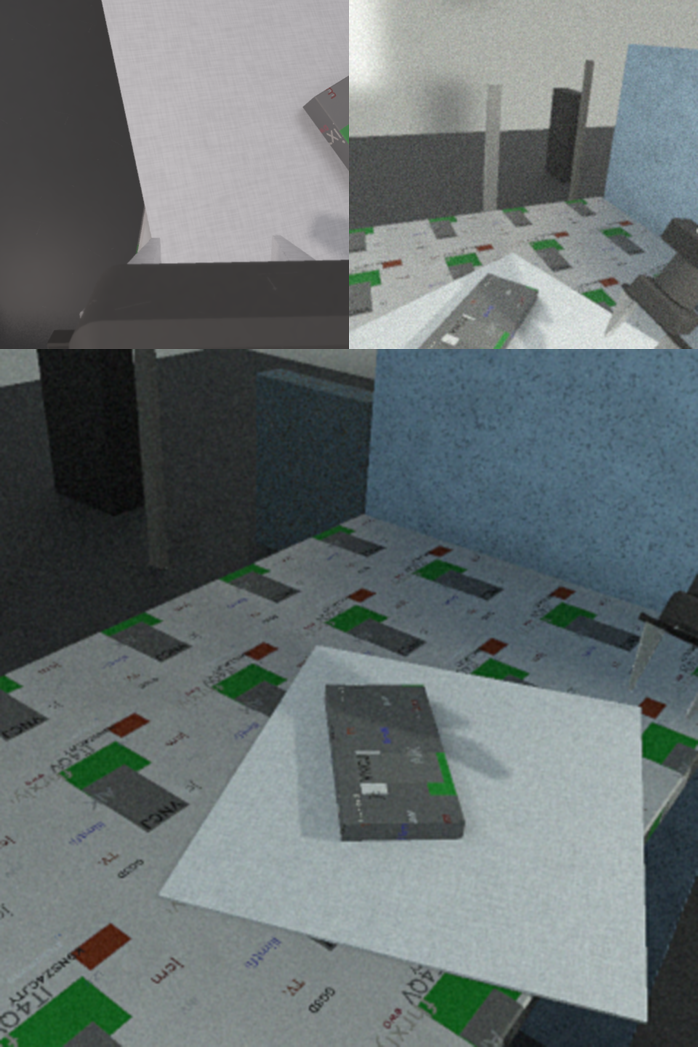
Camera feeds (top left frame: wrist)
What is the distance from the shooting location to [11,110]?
1192mm

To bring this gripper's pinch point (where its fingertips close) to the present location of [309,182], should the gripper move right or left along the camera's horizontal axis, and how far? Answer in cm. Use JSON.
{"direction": "right", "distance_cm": 9.0}

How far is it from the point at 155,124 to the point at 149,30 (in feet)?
0.266

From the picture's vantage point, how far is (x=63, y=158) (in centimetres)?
117.8

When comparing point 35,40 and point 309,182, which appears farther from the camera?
point 35,40

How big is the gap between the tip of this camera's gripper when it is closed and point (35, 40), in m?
1.321

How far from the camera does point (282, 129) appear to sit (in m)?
0.290

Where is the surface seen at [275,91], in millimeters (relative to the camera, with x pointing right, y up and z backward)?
(85, 69, -298)

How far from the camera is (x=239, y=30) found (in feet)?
1.009

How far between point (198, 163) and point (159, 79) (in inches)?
2.92

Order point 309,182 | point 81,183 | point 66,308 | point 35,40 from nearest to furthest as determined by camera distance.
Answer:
1. point 309,182
2. point 66,308
3. point 81,183
4. point 35,40

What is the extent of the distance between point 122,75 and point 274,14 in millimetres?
152

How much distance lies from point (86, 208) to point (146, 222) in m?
0.932

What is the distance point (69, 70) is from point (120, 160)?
14.42 inches

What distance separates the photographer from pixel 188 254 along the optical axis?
0.826ft

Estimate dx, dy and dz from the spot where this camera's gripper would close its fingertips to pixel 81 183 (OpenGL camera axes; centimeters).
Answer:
(-31.4, 0.5, -101.7)

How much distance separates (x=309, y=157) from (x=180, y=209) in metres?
0.115

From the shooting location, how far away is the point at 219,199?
26.6 centimetres

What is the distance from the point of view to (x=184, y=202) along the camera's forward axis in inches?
10.27

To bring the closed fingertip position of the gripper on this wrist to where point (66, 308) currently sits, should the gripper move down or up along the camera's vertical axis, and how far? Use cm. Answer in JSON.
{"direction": "down", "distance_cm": 36.0}

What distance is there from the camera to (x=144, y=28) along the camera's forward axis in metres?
0.293

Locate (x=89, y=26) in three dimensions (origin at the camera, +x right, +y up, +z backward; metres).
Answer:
(-0.308, 0.535, -1.316)

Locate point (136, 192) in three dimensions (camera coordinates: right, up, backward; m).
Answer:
(-0.125, -0.058, -1.186)

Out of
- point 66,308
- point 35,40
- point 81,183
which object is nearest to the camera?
point 66,308

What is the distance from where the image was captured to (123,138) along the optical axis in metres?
1.227

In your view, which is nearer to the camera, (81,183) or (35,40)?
(81,183)
